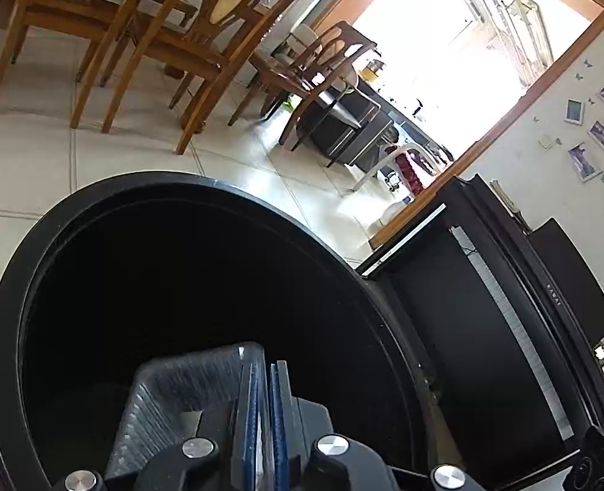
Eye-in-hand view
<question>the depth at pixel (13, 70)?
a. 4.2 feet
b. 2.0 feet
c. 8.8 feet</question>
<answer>a. 4.2 feet</answer>
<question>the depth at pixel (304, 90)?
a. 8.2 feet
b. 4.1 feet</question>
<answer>a. 8.2 feet</answer>
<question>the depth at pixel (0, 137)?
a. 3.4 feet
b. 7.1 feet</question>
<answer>a. 3.4 feet</answer>
